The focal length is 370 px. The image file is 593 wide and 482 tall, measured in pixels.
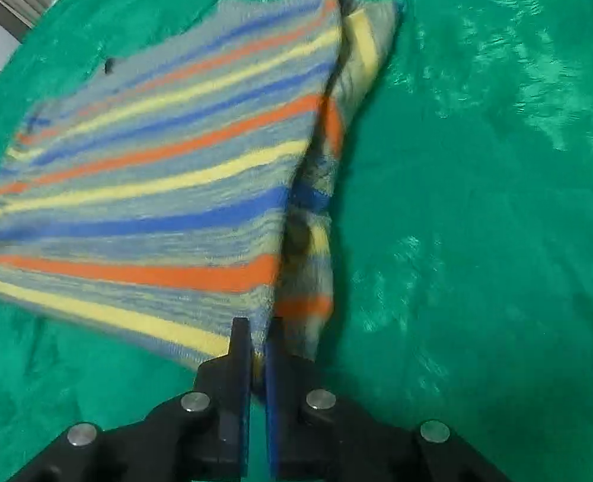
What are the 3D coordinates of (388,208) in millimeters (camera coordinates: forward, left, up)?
(151, -39, 13)

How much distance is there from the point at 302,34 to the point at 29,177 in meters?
0.281

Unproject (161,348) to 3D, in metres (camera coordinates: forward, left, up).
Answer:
(0.154, 0.060, -0.050)

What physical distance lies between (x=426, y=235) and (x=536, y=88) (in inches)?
3.89

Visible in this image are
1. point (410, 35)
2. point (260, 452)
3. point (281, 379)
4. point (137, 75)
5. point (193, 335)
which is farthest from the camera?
point (137, 75)

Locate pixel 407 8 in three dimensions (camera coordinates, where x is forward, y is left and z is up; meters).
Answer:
(0.191, -0.075, 0.146)

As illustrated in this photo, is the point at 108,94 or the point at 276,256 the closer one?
the point at 276,256

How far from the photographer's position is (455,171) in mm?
146

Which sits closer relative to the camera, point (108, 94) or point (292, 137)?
point (292, 137)

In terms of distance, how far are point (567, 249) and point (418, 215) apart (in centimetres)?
6.6

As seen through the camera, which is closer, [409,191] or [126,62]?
[409,191]

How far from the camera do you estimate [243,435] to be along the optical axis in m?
0.073

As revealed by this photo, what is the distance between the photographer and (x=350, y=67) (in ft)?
0.580

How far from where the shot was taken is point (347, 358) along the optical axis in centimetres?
13.3

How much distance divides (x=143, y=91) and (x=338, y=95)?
0.572 ft

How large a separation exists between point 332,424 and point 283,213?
0.298ft

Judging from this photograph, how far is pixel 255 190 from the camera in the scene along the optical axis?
0.165 metres

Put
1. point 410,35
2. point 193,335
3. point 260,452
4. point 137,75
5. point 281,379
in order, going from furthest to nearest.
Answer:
1. point 137,75
2. point 410,35
3. point 193,335
4. point 260,452
5. point 281,379

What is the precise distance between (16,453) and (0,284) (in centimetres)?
14.0

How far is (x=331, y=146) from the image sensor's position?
0.164m

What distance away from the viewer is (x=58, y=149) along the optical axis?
0.923ft

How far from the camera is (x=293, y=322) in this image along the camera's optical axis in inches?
5.38

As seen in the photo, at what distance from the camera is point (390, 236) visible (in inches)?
5.75
